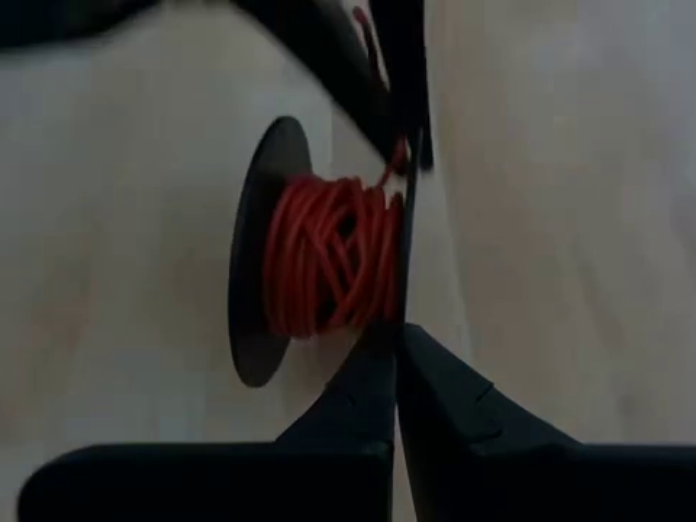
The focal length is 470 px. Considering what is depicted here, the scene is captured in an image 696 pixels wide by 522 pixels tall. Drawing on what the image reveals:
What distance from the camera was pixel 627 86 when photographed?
0.213m

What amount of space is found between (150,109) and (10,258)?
8.2cm

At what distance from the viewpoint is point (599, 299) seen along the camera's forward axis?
16.1cm

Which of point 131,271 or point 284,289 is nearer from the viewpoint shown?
point 284,289

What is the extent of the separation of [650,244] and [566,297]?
42 mm

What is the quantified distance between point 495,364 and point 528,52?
0.157 m

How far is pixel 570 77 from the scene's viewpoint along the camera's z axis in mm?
216

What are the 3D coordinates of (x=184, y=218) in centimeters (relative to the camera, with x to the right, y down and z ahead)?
(-6.1, -1.6, 17.6)

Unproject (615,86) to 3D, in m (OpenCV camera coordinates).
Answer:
(0.122, -0.079, 0.213)

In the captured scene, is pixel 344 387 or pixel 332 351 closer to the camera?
pixel 344 387

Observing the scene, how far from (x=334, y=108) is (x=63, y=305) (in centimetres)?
13.0

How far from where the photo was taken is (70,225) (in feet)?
0.572

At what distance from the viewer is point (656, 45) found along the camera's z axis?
227mm

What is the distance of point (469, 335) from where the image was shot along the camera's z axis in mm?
155

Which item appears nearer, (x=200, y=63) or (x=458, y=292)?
(x=458, y=292)

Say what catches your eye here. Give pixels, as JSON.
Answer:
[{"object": "wound cord", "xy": [322, 254]}]

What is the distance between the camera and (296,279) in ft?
0.346

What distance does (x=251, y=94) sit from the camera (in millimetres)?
208
